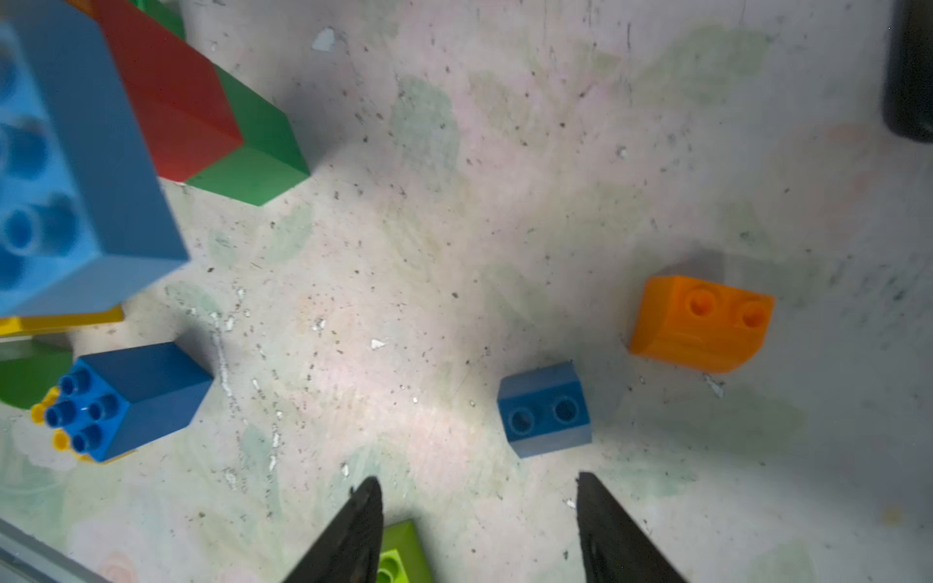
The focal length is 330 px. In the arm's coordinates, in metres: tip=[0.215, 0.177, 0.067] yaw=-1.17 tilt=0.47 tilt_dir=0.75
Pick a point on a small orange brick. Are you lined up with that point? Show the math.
Small orange brick: pixel (701, 323)
Going straight down, the gripper lands at: (494, 416)
Gap right in the picture ≈ 0.072 m
Gap up in the picture ≈ 0.044 m
Picture right, in the arm's axes = (cos(yaw), sin(yaw)) = (cos(-1.17), sin(-1.17)) = (0.390, -0.921)
Picture up, in the arm's axes = (-sin(yaw), cos(yaw)) = (0.921, 0.390)
Move = gap right * picture right + gap up * picture up = 0.072 * (0.390, -0.921) + 0.044 * (0.921, 0.390) = (0.069, -0.049) m
Goal = tip + move = (0.215, 0.177) + (0.069, -0.049) = (0.284, 0.128) m
Distance to move = sqrt(0.069^2 + (-0.049)^2) = 0.085 m
Lined up (within 0.02 m)? 0.085 >= 0.02, so no
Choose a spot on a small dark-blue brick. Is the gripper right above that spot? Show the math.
Small dark-blue brick: pixel (545, 410)
Going straight down, the gripper lands at: (494, 416)
Gap right in the picture ≈ 0.022 m
Gap up in the picture ≈ 0.013 m
Picture right, in the arm's axes = (cos(yaw), sin(yaw)) = (cos(-1.17), sin(-1.17)) = (0.390, -0.921)
Picture up, in the arm's axes = (-sin(yaw), cos(yaw)) = (0.921, 0.390)
Move = gap right * picture right + gap up * picture up = 0.022 * (0.390, -0.921) + 0.013 * (0.921, 0.390) = (0.021, -0.015) m
Goal = tip + move = (0.215, 0.177) + (0.021, -0.015) = (0.236, 0.162) m
Distance to move = sqrt(0.021^2 + (-0.015)^2) = 0.026 m
Lined up (within 0.02 m)? 0.026 >= 0.02, so no
